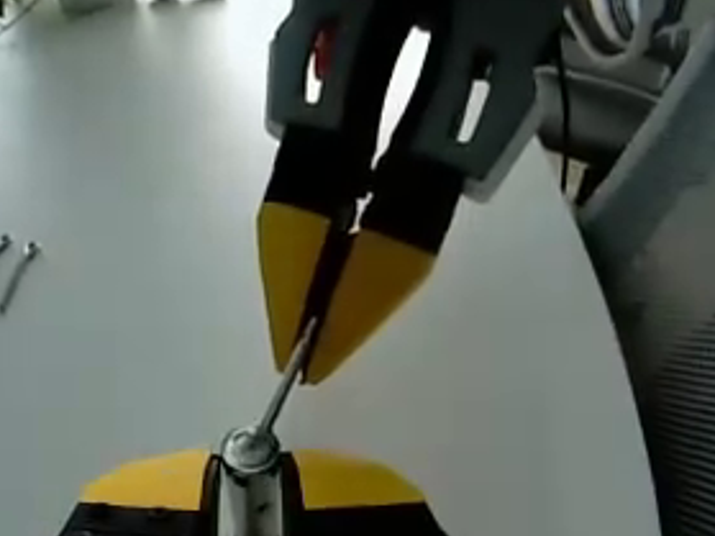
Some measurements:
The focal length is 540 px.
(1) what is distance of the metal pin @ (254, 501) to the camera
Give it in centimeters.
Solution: around 13cm
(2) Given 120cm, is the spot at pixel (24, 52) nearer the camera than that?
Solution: yes
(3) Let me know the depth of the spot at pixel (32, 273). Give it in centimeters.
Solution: around 24cm
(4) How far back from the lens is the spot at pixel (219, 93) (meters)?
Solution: around 0.43m
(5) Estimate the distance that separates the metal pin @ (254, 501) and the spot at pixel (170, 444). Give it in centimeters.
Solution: around 7cm
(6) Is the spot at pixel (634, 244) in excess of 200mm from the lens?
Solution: yes
